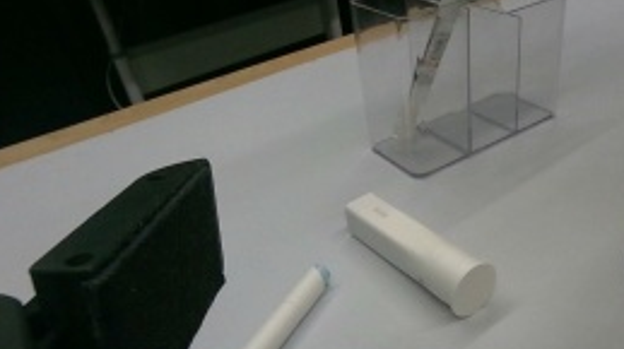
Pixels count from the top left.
**Question:** To slide the short white tube to the horizontal centre of the photo, which way should it move, left or right? Format: JSON
**Answer:** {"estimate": "left"}

**Question:** Moving the short white tube away from the photo's centre by pulling: which side is the puller on, right or left? Format: JSON
**Answer:** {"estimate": "right"}

